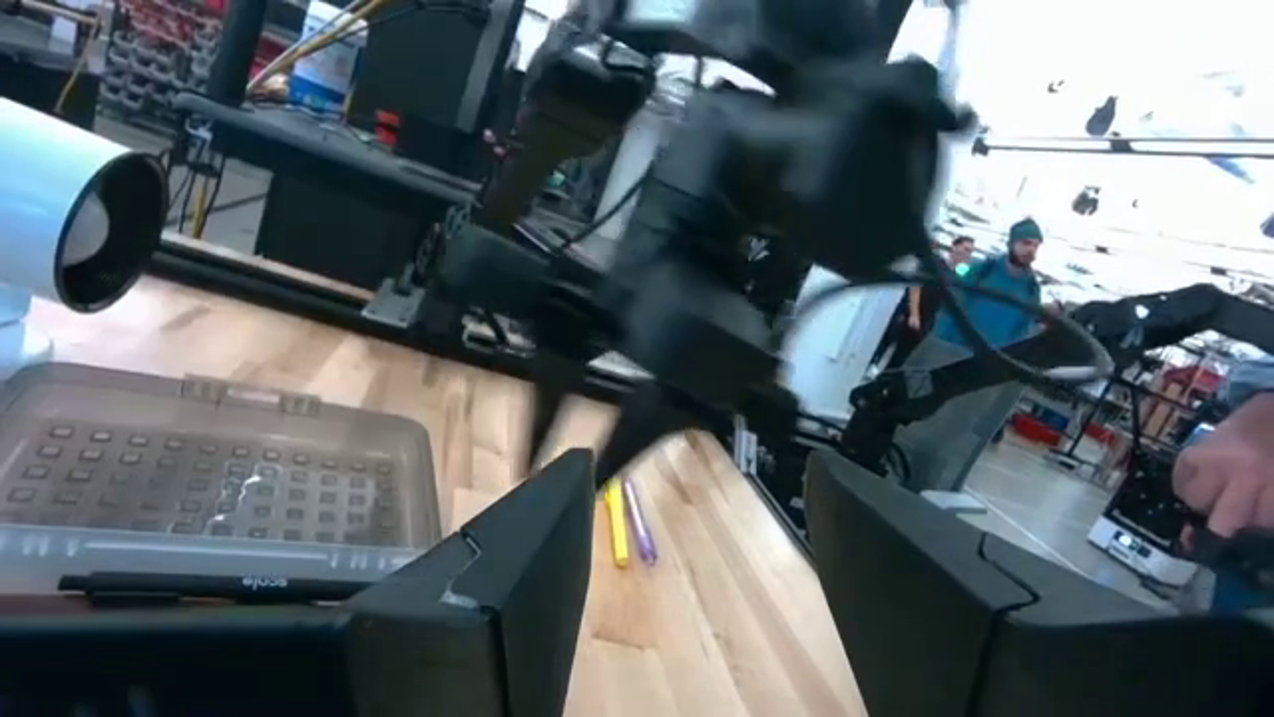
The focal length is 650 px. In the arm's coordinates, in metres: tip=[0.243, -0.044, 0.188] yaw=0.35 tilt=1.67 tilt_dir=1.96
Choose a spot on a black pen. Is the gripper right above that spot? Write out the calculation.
Black pen: at (108, 586)
Spot straight below the gripper: below the picture
Offset right in the picture ~ -0.184 m
Offset up in the picture ~ 0.142 m
Picture right, in the arm's axes = (cos(yaw), sin(yaw)) = (cos(0.35), sin(0.35)) = (0.939, 0.343)
Picture up, in the arm's axes = (-sin(yaw), cos(yaw)) = (-0.343, 0.939)
Move = offset right * picture right + offset up * picture up = -0.184 * (0.939, 0.343) + 0.142 * (-0.343, 0.939) = (-0.221, 0.070) m
Target = tip + move = (0.243, -0.044) + (-0.221, 0.070) = (0.022, 0.026) m
Distance to move = sqrt((-0.221)**2 + 0.070**2) = 0.232 m
Lined up (within 0.02 m)? 0.232 >= 0.02, so no
